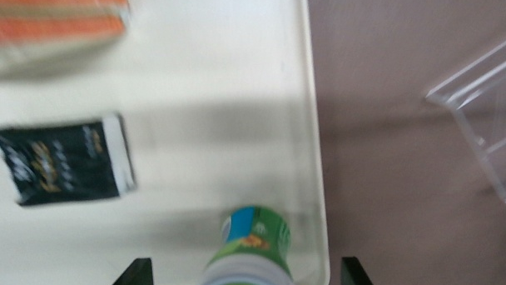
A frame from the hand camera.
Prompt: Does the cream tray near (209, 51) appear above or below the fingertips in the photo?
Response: above

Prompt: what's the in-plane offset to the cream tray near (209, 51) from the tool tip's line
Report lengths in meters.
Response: left: 0.030 m, then up: 0.110 m

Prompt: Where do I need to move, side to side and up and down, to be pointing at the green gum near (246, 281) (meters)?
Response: left: 0.001 m, then down: 0.008 m

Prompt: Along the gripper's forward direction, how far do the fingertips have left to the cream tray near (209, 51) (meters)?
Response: 0.066 m

